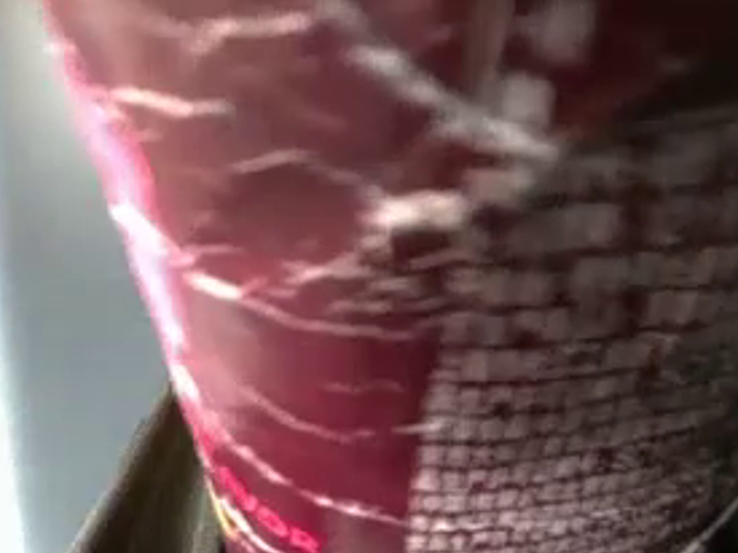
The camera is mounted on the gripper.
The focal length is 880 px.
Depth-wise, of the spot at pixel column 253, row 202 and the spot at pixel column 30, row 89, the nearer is the spot at pixel column 253, row 202.
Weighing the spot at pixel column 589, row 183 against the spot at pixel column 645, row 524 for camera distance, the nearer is the spot at pixel column 589, row 183.
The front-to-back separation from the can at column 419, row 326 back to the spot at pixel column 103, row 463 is 5.5 in.
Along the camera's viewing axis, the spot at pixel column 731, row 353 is 2.1 in out.
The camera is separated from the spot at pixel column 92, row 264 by 8.9 in.
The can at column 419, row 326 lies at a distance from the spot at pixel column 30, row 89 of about 10.1 in.
